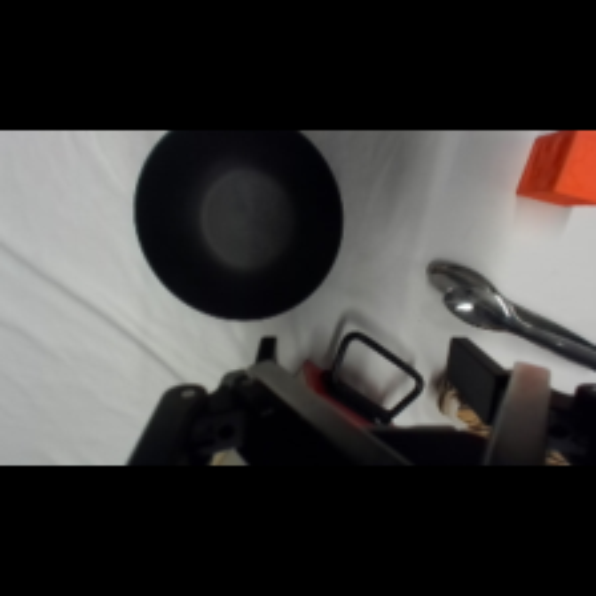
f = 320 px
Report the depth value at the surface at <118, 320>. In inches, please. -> 14.0 inches
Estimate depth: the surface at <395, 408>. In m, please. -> 0.338 meters
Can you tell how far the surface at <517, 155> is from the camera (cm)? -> 32.5 centimeters
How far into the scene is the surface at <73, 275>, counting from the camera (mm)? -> 343 millimeters
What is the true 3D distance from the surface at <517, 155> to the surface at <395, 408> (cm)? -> 28.7 centimeters
